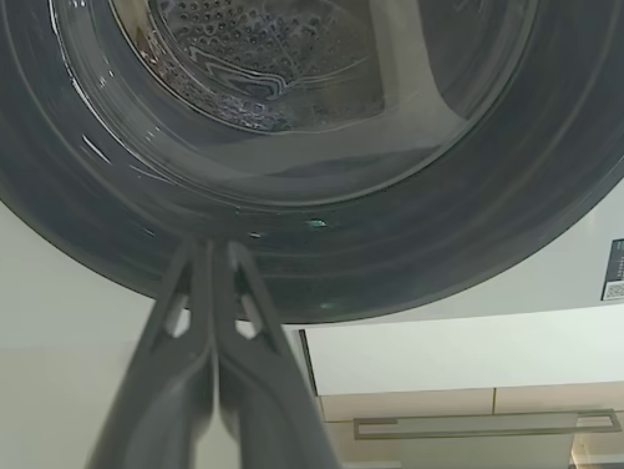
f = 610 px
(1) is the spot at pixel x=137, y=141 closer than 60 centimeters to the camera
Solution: yep
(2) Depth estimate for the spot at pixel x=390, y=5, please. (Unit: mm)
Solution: Looks like 407 millimeters.
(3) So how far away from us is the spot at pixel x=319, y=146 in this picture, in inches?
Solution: About 18.2 inches from the camera.
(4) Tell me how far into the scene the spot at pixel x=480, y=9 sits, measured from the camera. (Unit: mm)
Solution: 402 millimeters from the camera.
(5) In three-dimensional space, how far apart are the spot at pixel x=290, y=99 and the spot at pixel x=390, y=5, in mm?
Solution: Somewhere around 94 millimeters.
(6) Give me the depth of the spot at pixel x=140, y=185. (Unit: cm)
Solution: It's 43.3 centimeters away.
